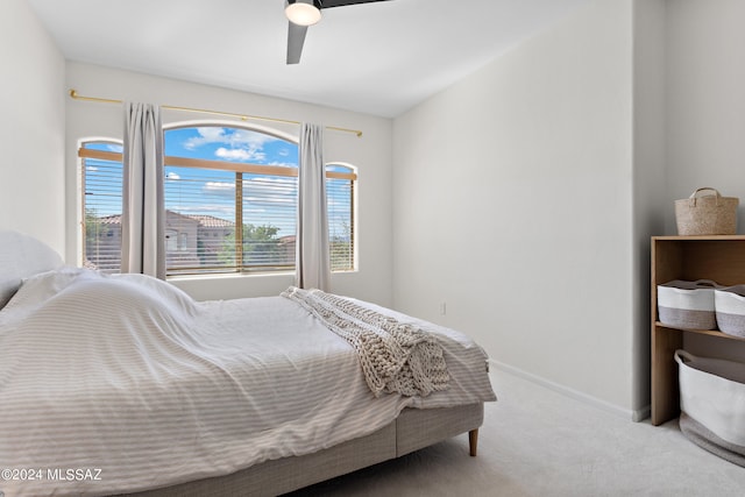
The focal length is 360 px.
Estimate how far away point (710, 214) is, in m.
1.877
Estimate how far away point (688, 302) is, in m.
1.907
